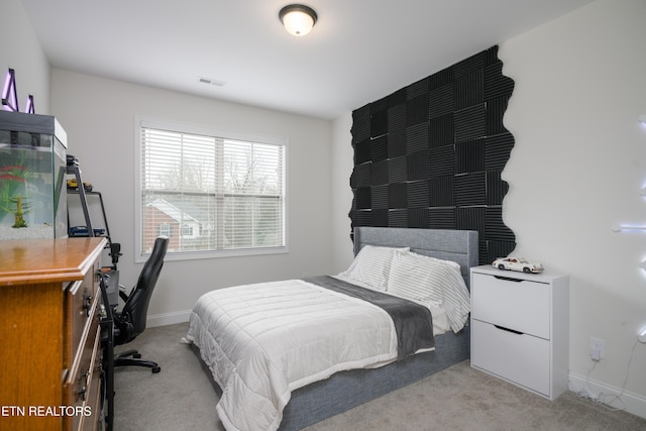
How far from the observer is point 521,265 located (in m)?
2.46

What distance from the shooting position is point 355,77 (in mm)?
3455

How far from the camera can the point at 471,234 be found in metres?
2.91

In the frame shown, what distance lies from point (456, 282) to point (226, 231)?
9.13ft

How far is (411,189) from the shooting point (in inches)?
146

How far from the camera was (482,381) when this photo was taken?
96.6 inches

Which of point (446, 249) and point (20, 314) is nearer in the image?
point (20, 314)

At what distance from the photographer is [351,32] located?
2.62 metres

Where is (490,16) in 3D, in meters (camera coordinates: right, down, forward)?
(1.26, -1.50, 2.43)

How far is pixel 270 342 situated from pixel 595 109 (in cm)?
271

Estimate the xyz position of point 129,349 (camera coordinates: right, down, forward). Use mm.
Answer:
(-1790, 1244, 2990)

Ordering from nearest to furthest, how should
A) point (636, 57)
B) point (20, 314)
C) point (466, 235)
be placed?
1. point (20, 314)
2. point (636, 57)
3. point (466, 235)

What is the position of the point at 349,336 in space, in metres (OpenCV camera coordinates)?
(0.17, 0.79, 2.10)

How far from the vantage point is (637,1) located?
2.09m

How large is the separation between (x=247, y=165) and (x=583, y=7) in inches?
142

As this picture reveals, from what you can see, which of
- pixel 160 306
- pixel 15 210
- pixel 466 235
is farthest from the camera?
pixel 160 306

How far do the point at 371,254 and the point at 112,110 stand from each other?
320 centimetres

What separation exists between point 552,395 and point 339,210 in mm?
3210

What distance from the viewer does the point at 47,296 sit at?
0.67m

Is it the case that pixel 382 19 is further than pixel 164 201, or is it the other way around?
pixel 164 201

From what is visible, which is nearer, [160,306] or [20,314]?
[20,314]

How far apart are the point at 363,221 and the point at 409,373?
225 cm

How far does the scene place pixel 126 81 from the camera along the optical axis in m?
3.51
